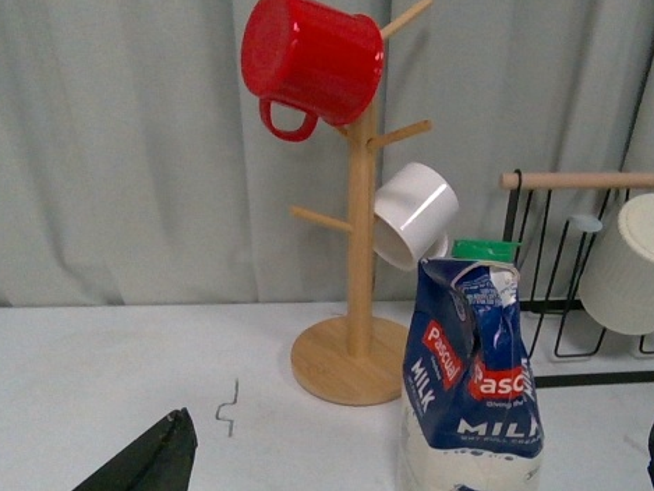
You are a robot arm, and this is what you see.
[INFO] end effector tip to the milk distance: 19.9 centimeters
